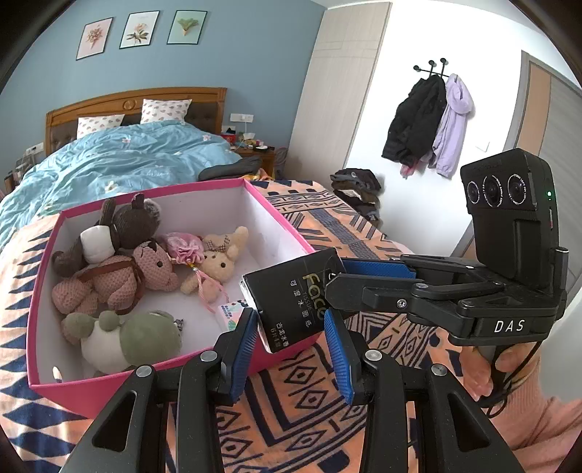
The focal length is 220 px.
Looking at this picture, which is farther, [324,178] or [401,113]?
[324,178]

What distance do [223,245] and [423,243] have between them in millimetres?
1463

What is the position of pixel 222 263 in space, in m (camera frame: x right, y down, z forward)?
(-0.091, 0.009, 0.279)

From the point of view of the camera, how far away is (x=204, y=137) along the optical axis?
4.302 ft

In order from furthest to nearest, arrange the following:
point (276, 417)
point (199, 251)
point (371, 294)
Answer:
1. point (199, 251)
2. point (276, 417)
3. point (371, 294)

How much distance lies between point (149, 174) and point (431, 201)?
1569 millimetres

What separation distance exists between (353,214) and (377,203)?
1202mm

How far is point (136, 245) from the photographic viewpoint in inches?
8.42

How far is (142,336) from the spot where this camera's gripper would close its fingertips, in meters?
0.14

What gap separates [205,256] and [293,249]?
11.7 cm

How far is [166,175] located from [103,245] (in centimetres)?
70.0

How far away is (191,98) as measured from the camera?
1394mm

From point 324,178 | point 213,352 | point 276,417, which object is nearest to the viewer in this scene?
point 213,352

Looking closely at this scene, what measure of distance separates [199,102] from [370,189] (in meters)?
1.57

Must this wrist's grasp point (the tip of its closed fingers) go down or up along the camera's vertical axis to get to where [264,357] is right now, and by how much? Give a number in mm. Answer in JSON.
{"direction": "down", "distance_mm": 57}

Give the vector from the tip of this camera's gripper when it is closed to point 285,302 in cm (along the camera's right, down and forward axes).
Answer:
(-0.4, -1.0, -1.2)

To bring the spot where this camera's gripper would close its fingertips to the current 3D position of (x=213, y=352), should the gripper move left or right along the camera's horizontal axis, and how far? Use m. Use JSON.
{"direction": "left", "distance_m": 0.030}

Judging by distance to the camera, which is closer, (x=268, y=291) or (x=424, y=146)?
(x=268, y=291)

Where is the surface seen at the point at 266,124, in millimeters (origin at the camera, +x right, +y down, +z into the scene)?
(-264, -1344, 1985)

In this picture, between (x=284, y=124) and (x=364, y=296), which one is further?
(x=284, y=124)

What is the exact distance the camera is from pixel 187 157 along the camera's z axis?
1.01 meters

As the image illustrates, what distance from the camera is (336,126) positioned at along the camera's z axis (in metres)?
1.72

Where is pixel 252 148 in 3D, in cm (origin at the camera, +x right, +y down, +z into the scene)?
(-36.0, -96.6, 182.0)

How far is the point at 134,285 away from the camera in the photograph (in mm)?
208

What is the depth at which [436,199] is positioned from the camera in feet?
3.97

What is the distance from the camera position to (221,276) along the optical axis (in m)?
0.28

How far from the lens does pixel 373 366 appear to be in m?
0.07
